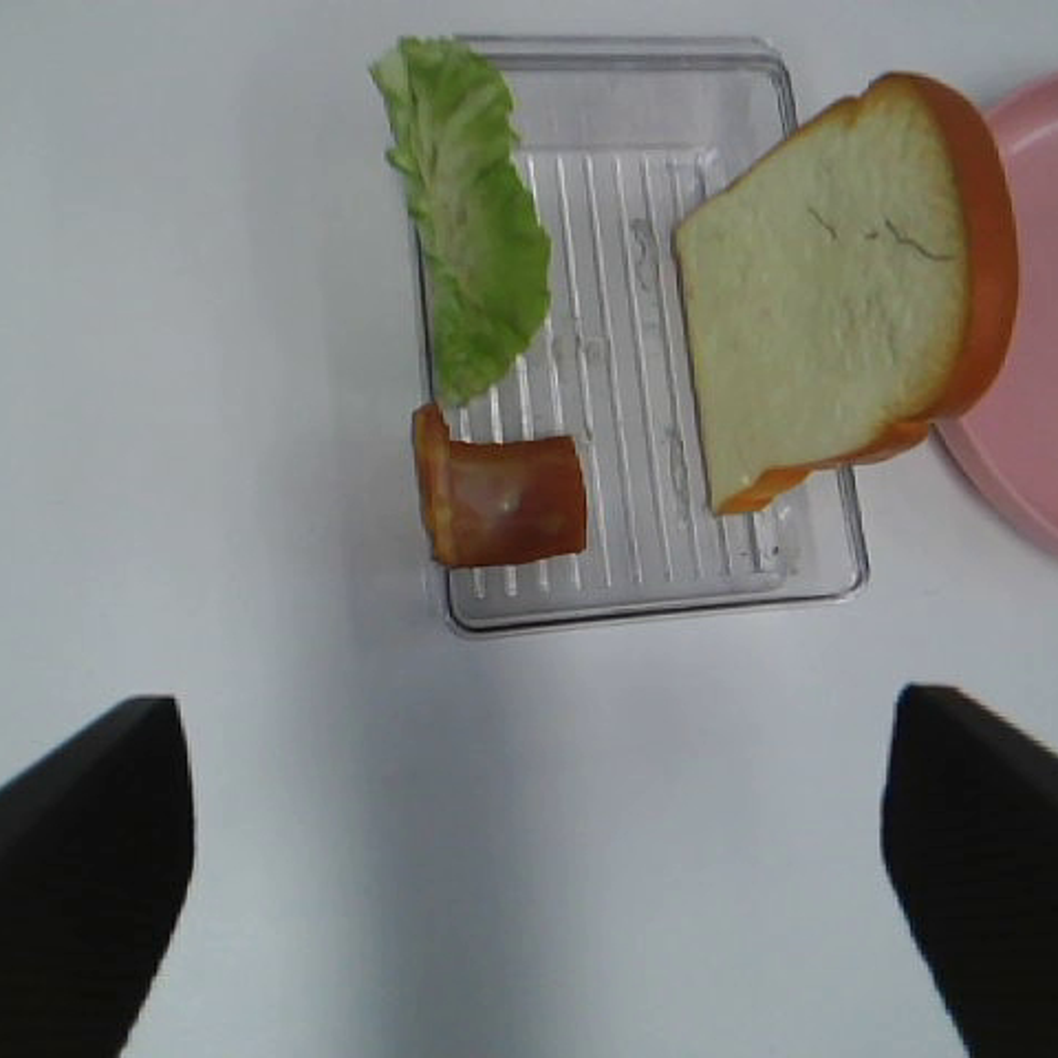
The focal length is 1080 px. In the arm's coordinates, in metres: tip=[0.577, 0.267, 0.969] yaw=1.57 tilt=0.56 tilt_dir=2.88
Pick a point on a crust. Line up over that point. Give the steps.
Crust: at (992, 258)
Spot straight below the gripper: (397, 705)
Error right in the picture ≈ 0.133 m
Error up in the picture ≈ 0.113 m
Picture right, in the arm's axes = (cos(yaw), sin(yaw)) = (cos(1.57), sin(1.57)) = (0.001, 1.000)
Picture up, in the arm's axes = (-sin(yaw), cos(yaw)) = (-1.000, 0.001)
Move = error right · picture right + error up · picture up = 0.133 · (0.001, 1.000) + 0.113 · (-1.000, 0.001) = (-0.113, 0.133) m
Target = tip + move = (0.577, 0.267) + (-0.113, 0.133) = (0.464, 0.400) m
Distance to move = √((-0.113)² + 0.133²) = 0.175 m
Lined up before the move (within 0.02 m)? 0.175 ≥ 0.02, so no
